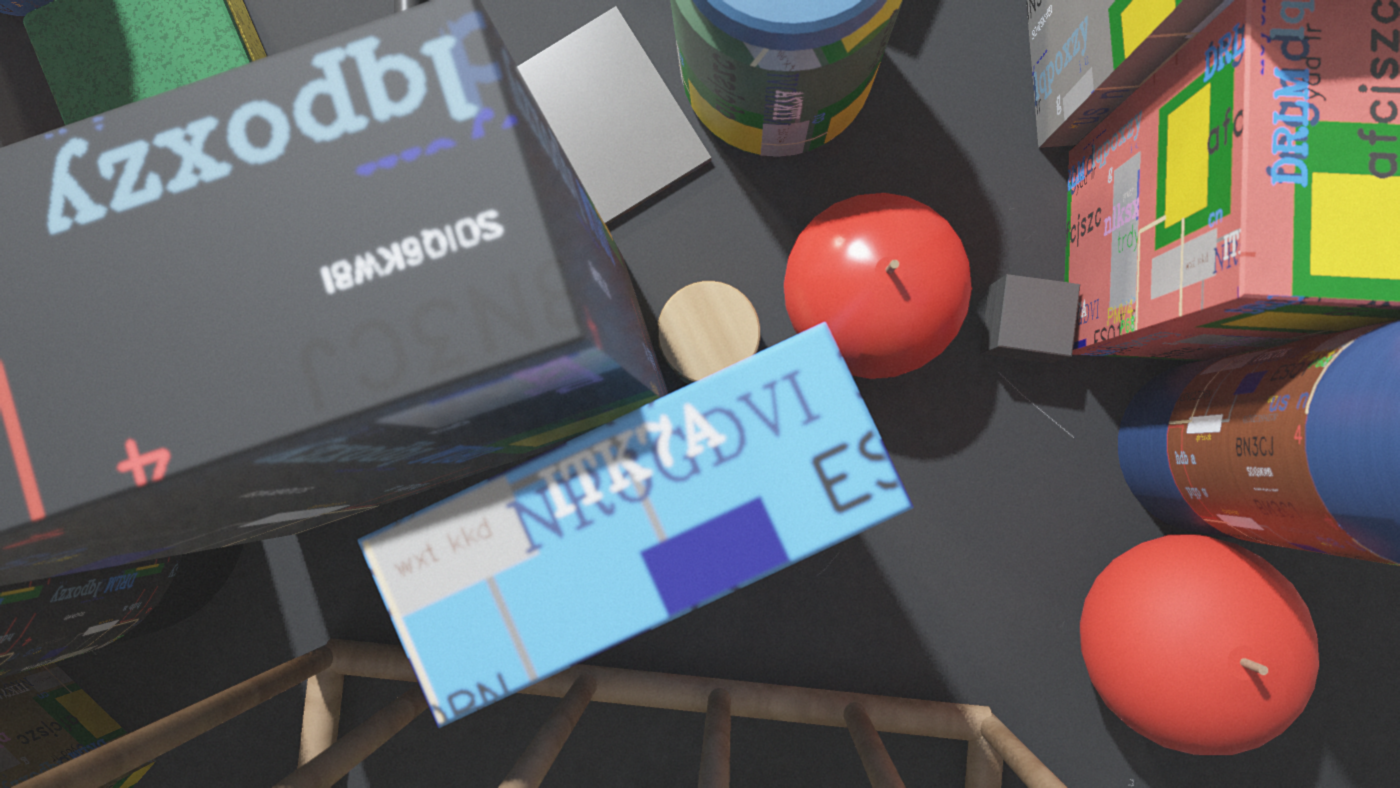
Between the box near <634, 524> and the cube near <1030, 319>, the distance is 20.7 centimetres.
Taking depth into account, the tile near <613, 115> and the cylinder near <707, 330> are 9.4 centimetres apart.
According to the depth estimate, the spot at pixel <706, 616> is 35.0 centimetres from the camera.
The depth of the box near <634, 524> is 16.7 centimetres.
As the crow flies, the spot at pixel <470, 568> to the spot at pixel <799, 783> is 22.0 centimetres.
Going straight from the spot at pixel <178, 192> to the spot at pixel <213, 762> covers 27.5 centimetres.
